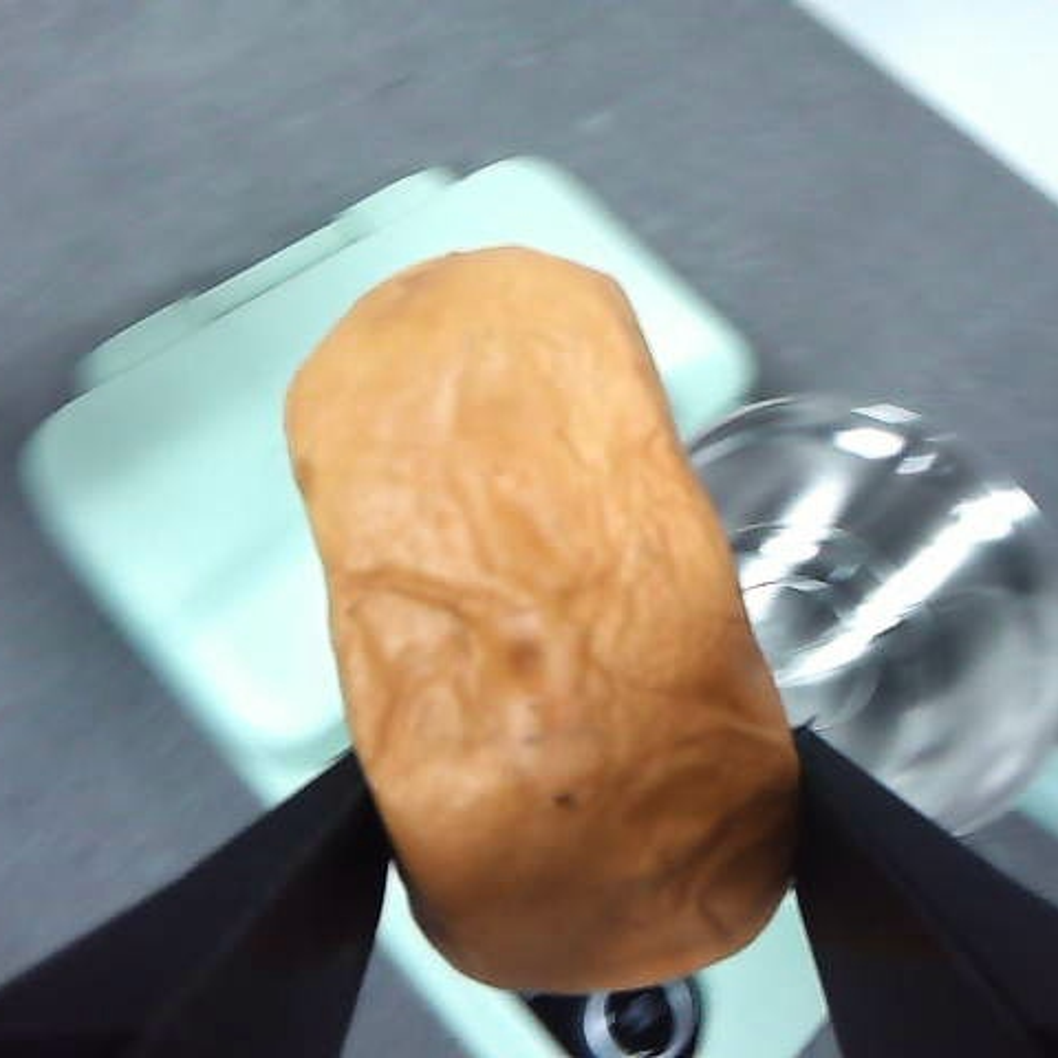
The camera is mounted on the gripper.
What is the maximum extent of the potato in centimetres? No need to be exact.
9 cm
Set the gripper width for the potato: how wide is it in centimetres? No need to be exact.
4 cm
